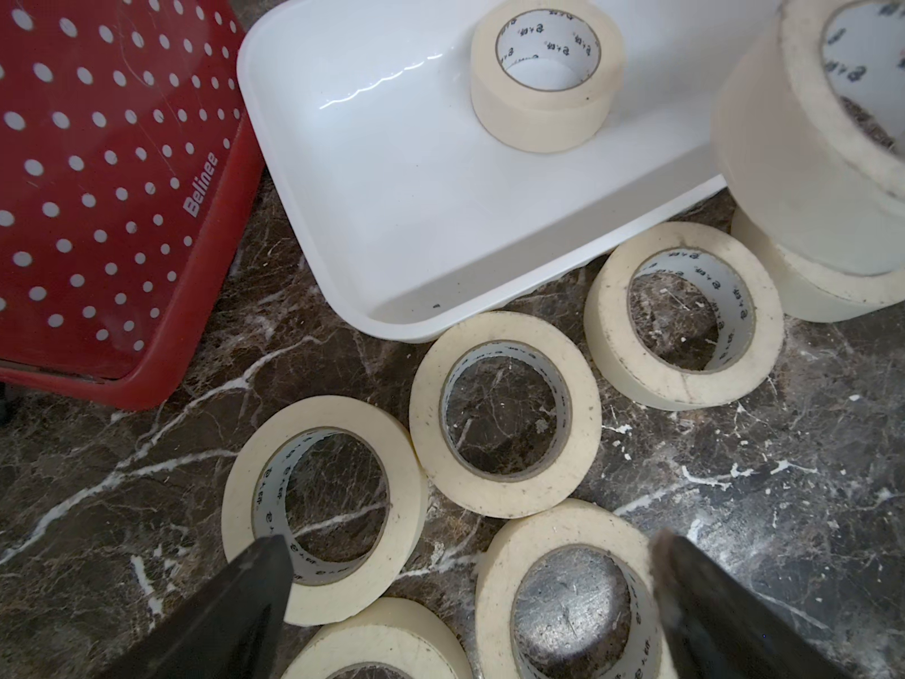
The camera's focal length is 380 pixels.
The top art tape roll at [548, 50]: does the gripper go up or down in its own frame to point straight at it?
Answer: up
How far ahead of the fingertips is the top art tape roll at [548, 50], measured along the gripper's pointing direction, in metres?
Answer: 0.334 metres
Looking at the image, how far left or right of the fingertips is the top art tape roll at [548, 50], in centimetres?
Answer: 6.7 centimetres right
